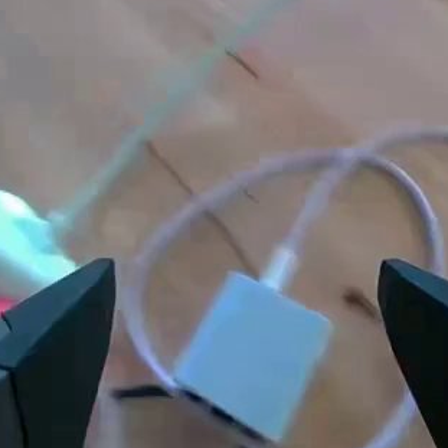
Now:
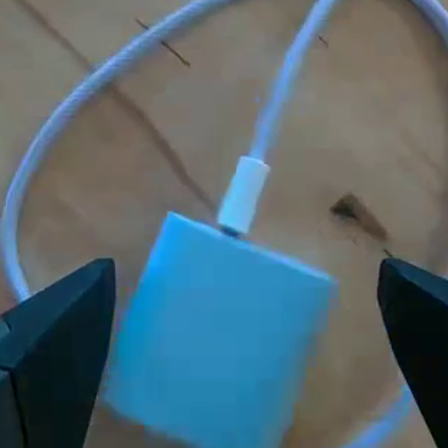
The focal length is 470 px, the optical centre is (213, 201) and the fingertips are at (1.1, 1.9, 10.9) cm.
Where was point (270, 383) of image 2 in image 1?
[284, 389]
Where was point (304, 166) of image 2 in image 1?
[325, 266]
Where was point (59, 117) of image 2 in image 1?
[173, 227]
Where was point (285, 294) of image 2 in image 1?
[299, 328]
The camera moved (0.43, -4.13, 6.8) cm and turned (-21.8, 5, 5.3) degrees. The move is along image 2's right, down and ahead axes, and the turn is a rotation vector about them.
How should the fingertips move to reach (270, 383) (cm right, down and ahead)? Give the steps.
Match in image 1: (284, 389)
Lens distortion: small
Corrected for the turn = (284, 389) rotated by (21.8, -5, -5.3) degrees = (246, 195)
Disparity in y = 195 - 383 = -188 px
Pixels from centre = 195 - 201 = -6 px
Depth = (focal length * move down - pixels from centre * move ahead) / disparity = (470 * (-4.13) - (-6) * 6.8) / (-188) = (-1941.1 - (-40.8)) / (-188) = -1900.3 / (-188) = 10.1 cm
Right of the camera = (x - centre x) * depth / focal length = (270 - 213) * 10.1 / 470 = 1.2 cm
Down from the camera = (y - centre y) * depth / focal length = (383 - 201) * 10.1 / 470 = 3.9 cm
Offset = (right, down, depth) - fingertips = (1.2, 3.9, 10.1) - (1.1, 1.9, 10.9) = (0.1, 2.0, -0.8) cm
Would the fingertips close on that exact spot? maybe
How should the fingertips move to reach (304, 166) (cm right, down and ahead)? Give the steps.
Match in image 1: (325, 266)
Lens distortion: small
Corrected for the turn = (325, 266) rotated by (21.8, -5, -5.3) degrees = (281, 76)
Disparity in y = 76 - 166 = -90 px
Pixels from centre = 76 - 201 = -125 px
Depth = (focal length * move down - pixels from centre * move ahead) / disparity = (470 * (-4.13) - (-125) * 6.8) / (-90) = (-1941.1 - (-850)) / (-90) = -1091.1 / (-90) = 12.1 cm
Right of the camera = (x - centre x) * depth / focal length = (304 - 213) * 12.1 / 470 = 2.3 cm
Down from the camera = (y - centre y) * depth / focal length = (166 - 201) * 12.1 / 470 = -0.9 cm
Offset = (right, down, depth) - fingertips = (2.3, -0.9, 12.1) - (1.1, 1.9, 10.9) = (1.2, -2.8, 1.2) cm
Would the fingertips close on that exact spot? no
